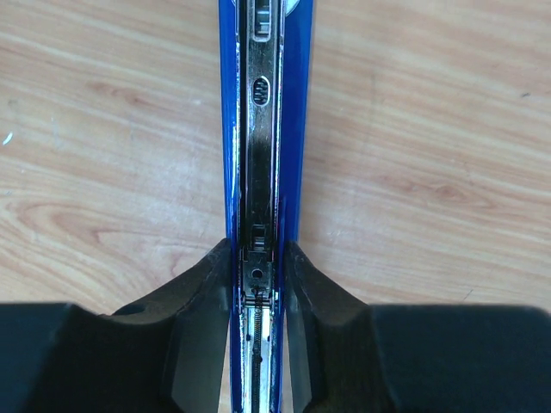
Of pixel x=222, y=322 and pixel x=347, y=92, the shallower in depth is pixel x=222, y=322.
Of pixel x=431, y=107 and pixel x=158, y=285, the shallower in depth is pixel x=431, y=107.
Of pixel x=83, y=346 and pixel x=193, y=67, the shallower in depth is pixel x=83, y=346.
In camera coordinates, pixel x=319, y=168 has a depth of 15 centimetres.
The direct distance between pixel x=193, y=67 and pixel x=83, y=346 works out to 13 centimetres.
